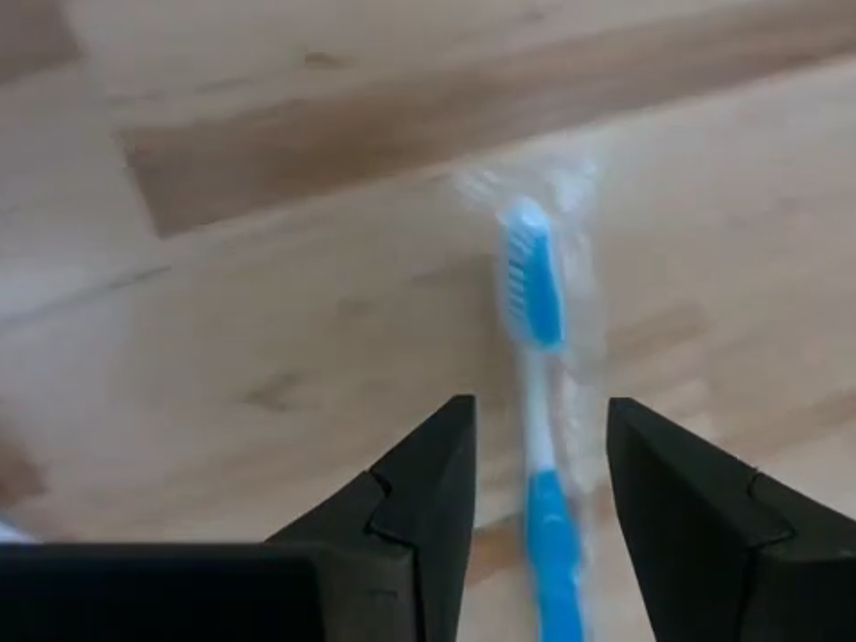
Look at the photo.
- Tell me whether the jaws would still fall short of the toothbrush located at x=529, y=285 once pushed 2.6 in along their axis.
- nope
